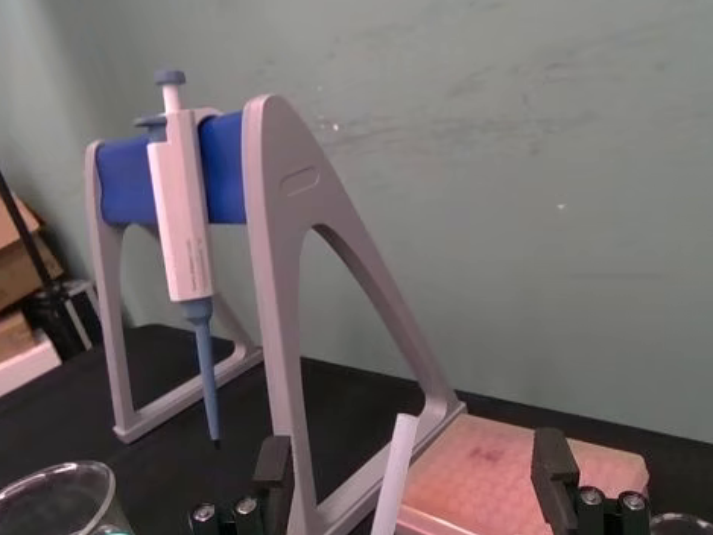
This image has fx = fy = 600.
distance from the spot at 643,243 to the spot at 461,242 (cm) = 24
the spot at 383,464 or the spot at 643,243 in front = spot at 383,464
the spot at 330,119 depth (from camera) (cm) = 86
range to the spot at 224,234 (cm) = 120
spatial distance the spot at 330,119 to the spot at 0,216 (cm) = 130
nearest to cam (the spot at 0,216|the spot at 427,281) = spot at 427,281
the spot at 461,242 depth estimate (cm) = 80
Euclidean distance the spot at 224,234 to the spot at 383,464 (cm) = 85
